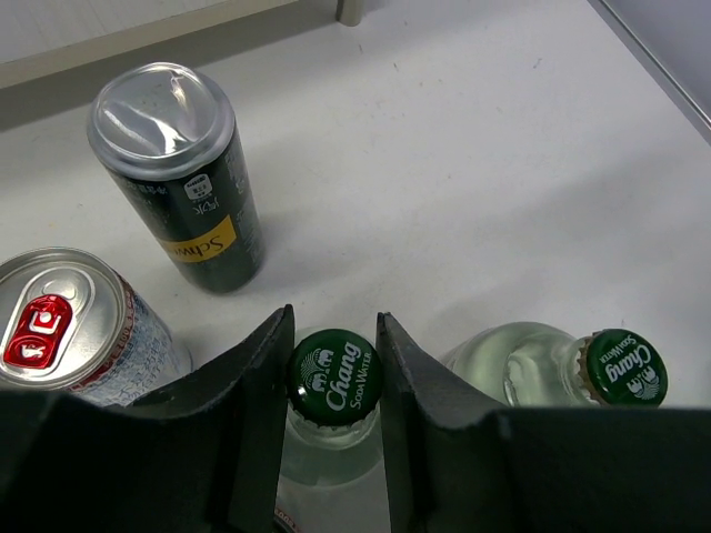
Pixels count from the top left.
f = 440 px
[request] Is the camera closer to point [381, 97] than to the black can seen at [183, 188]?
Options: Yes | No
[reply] No
